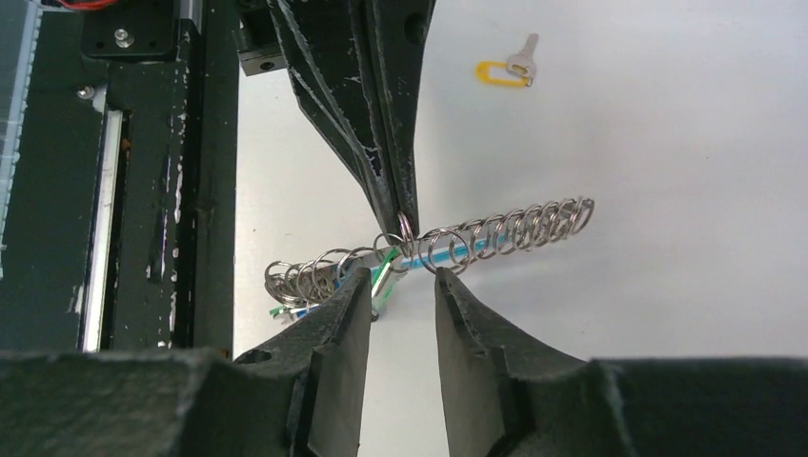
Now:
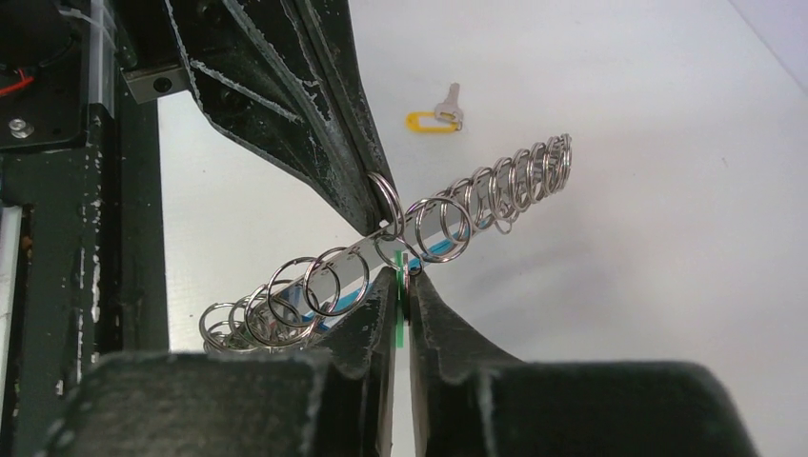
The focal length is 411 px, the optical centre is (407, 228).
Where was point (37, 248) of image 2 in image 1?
[134, 150]
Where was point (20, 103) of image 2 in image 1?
[123, 13]
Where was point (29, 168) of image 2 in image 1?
[128, 76]
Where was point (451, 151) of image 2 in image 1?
[515, 107]
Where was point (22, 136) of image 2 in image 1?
[124, 46]
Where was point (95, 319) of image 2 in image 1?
[177, 220]
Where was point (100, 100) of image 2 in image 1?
[190, 16]
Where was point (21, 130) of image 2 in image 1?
[124, 40]
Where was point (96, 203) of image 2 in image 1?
[182, 116]
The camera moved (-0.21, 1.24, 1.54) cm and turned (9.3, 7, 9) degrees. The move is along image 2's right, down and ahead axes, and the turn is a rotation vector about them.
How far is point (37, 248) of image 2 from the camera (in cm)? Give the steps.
Match in image 1: (134, 150)
Lens distortion: small
Corrected for the turn = (134, 150) rotated by (-9.3, -7, -9) degrees = (54, 265)
Shift in x = 54 - 37 = 17 px
Pixels from centre = 54 - 407 = -353 px
Depth = (focal length * move right - pixels from centre * move ahead) / shift = (411 * (-0.21) - (-353) * 1.54) / 17 = (-86.31 - (-543.62)) / 17 = 457.31 / 17 = 26.9 cm
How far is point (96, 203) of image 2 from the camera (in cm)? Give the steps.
Match in image 1: (182, 116)
Lens distortion: small
Corrected for the turn = (182, 116) rotated by (-9.3, -7, -9) degrees = (108, 221)
Shift in y = 221 - 203 = 18 px
Pixels from centre = 221 - 228 = -7 px
Depth = (focal length * move down - pixels from centre * move ahead) / shift = (411 * 1.24 - (-7) * 1.54) / 18 = (509.64 - (-10.78)) / 18 = 520.42 / 18 = 28.9 cm
